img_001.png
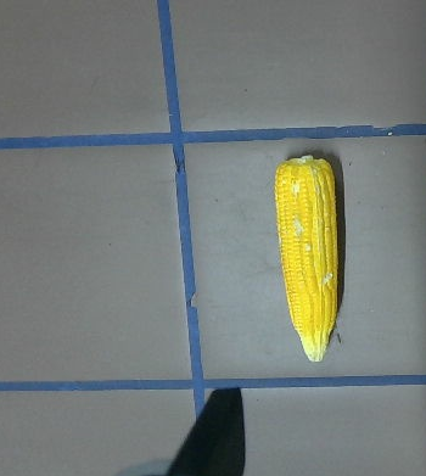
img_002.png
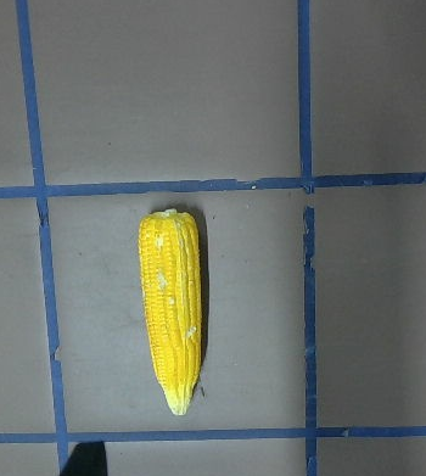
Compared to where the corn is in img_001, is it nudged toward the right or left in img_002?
Left
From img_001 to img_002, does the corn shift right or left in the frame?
Left
